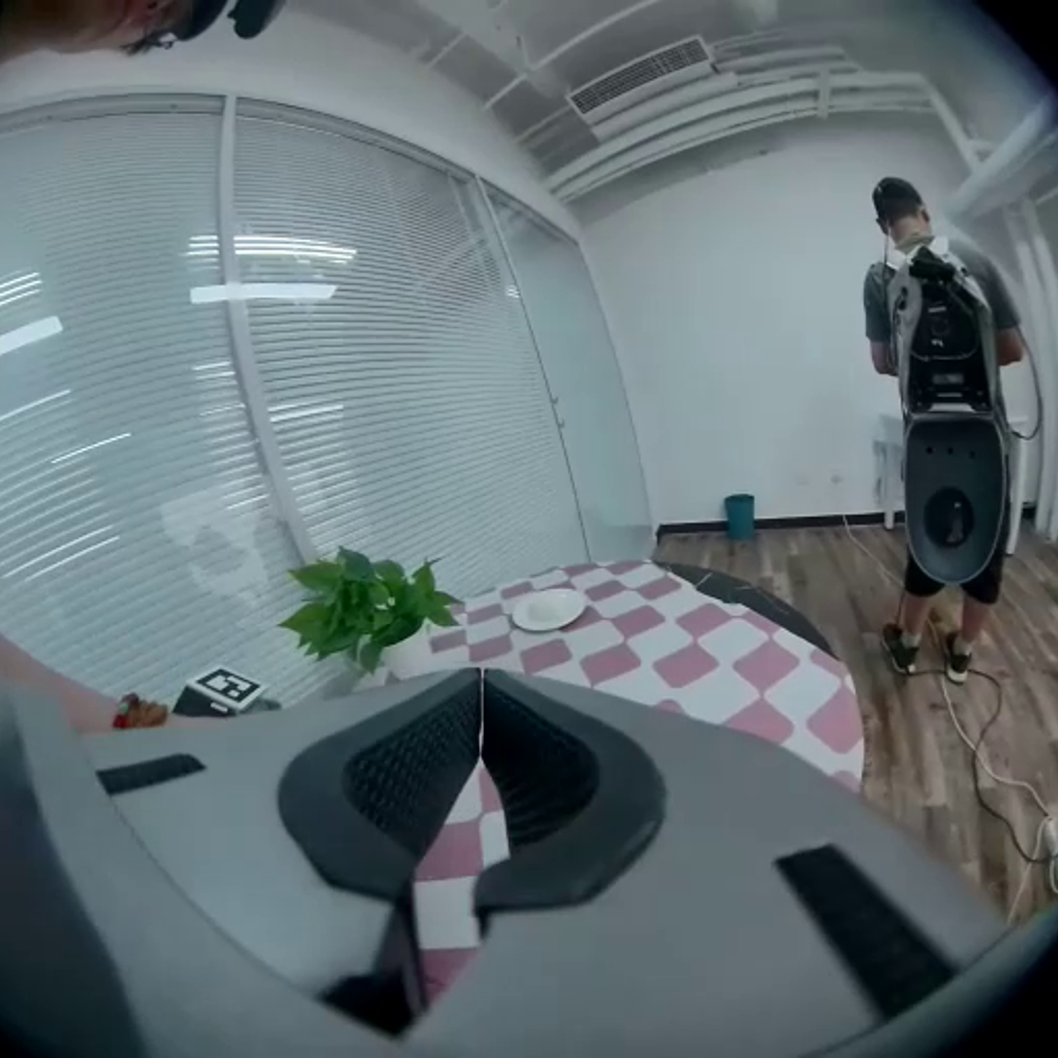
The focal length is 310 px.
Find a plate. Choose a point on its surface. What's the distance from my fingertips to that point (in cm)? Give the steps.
Where the fingertips would meet: at (473, 672), depth ≈ 10.7 cm
Plate: at (544, 612), depth ≈ 61.5 cm
Ahead = object depth - fingertip depth = 61.5 - 10.7 = 50.8 cm
Right of the fingertips ≈ 11.2 cm
Down from the fingertips ≈ 12.4 cm
Total distance = √(ahead² + right² + down²) = √(50.8² + 11.2² + 12.4²) = 53.5 cm
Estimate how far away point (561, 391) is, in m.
1.297
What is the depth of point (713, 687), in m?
0.321
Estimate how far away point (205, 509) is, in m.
0.435
